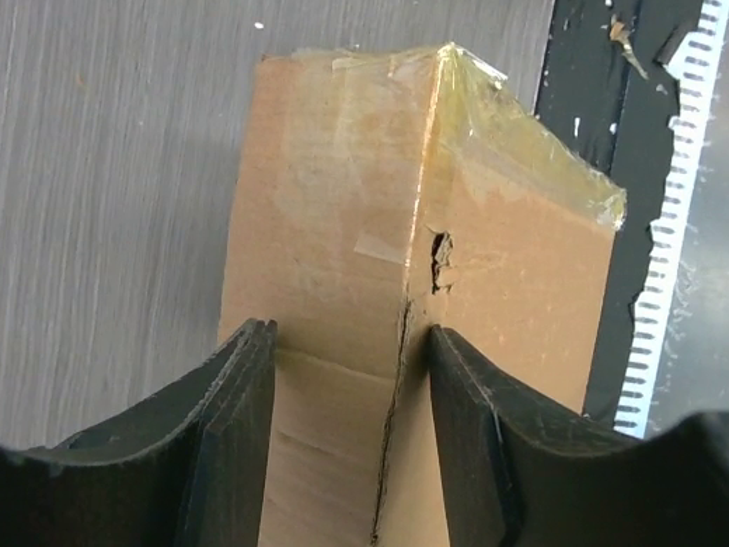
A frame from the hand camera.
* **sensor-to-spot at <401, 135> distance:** 0.13 metres
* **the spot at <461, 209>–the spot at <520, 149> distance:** 0.05 metres
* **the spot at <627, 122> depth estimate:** 0.38 metres
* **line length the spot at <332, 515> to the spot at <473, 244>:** 0.08 metres
